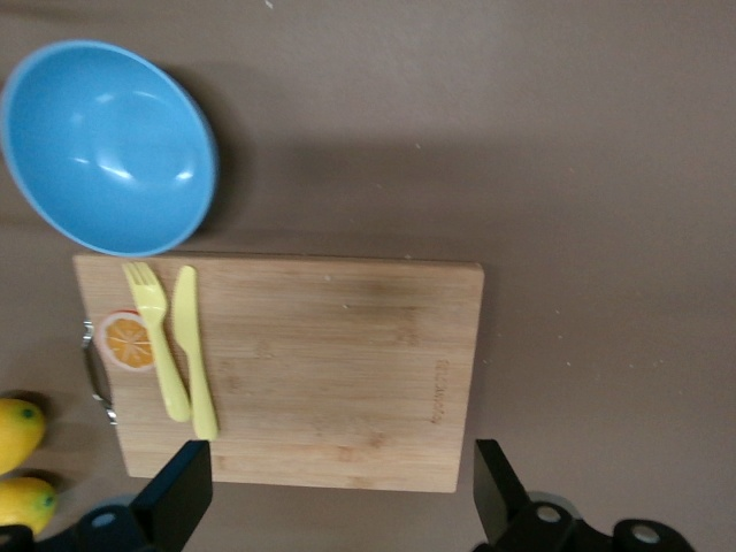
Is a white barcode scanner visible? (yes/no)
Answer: no
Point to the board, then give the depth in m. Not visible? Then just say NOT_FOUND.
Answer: [334, 368], 0.389 metres
